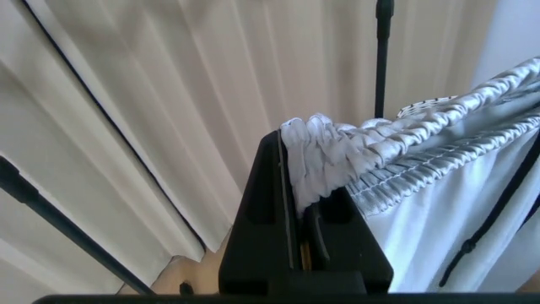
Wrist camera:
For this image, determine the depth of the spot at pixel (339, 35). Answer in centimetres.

Around 82.3 centimeters

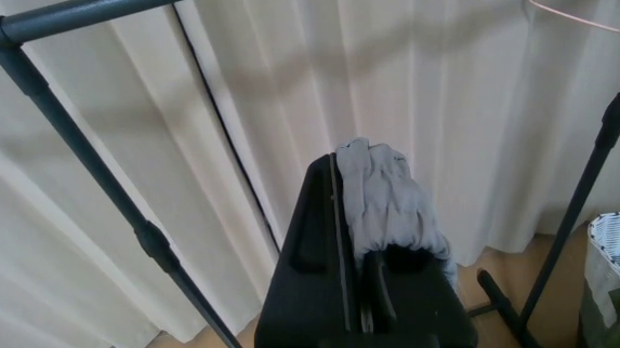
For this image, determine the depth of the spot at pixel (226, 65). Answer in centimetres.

Around 62.0 centimeters

